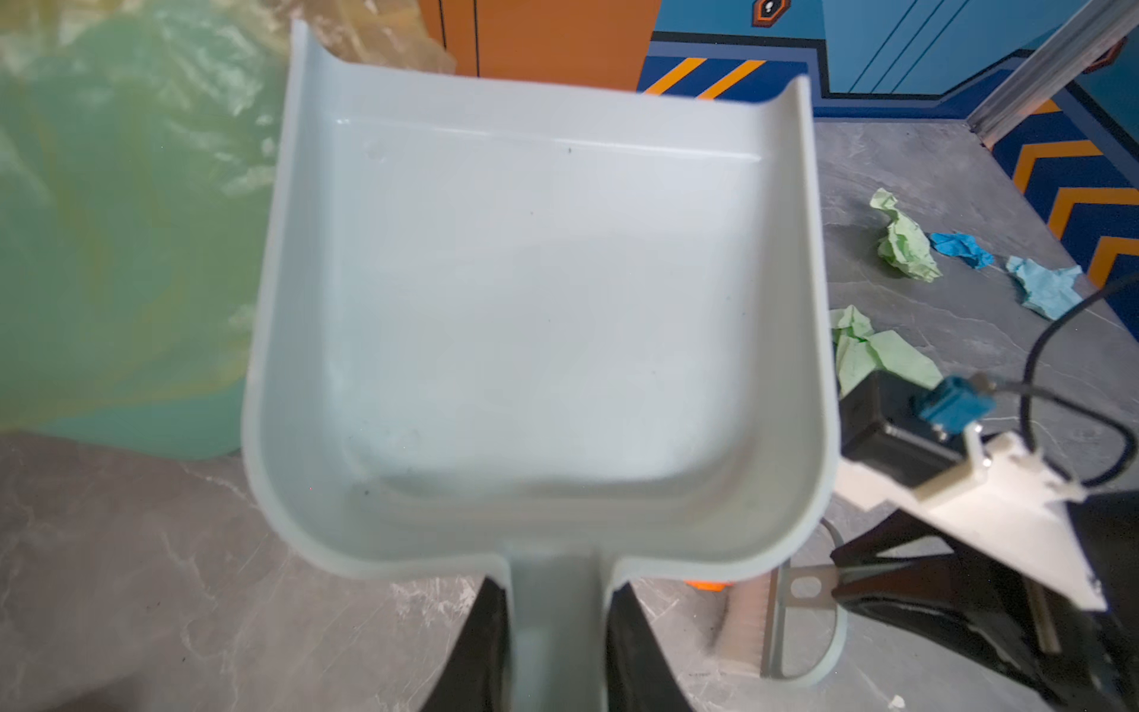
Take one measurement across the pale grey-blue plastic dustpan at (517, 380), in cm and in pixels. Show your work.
True span ≈ 12.1 cm
Edges: (251, 352), (836, 414)
Span in the image = √((836 - 251)² + (414 - 352)²) = 588 px
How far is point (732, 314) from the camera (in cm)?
11.0
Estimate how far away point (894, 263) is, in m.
0.440
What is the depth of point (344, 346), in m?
0.101
